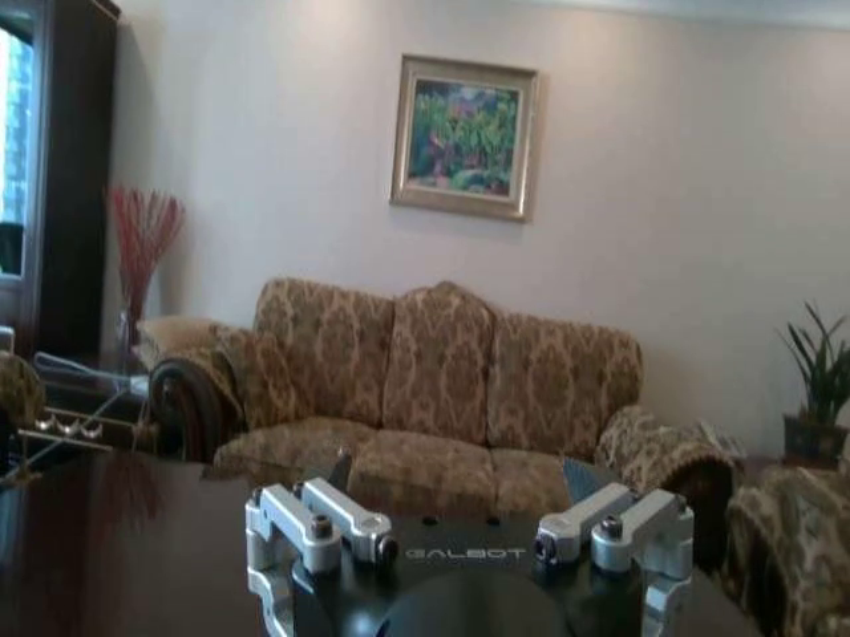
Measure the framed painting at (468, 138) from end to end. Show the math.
Actual span ≈ 78.4 cm
Opposite edges: (396, 132), (531, 144)
Span in pixels = √((531 - 396)² + (144 - 132)²) = 136 px
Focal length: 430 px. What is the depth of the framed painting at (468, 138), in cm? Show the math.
Distance = focal length · actual span / span in pixels = 430 · 78.4 / 136 = 247.9 cm
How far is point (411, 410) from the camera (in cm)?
219.4
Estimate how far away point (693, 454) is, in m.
1.50
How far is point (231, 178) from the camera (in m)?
2.65
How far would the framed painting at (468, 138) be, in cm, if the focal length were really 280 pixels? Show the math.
Distance = focal length · actual span / span in pixels = 280 · 78.4 / 136 = 161.4 cm
